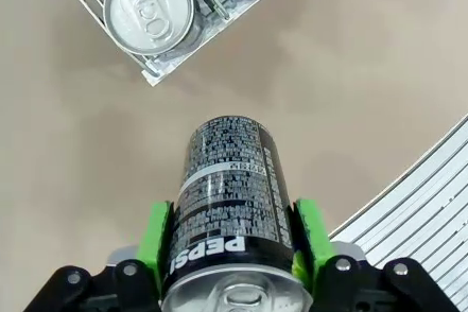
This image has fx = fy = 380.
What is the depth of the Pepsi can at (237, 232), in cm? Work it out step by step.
Physical size ≈ 4.1 cm
Opposite edges: (171, 232), (291, 232)
Size in the image = 291 - 171 = 120 px
Depth = focal length × physical size / size in the image = 380 × 4.1 / 120 = 13.0 cm
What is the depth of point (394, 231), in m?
0.505
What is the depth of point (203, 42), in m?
0.327
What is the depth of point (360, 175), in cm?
35.2
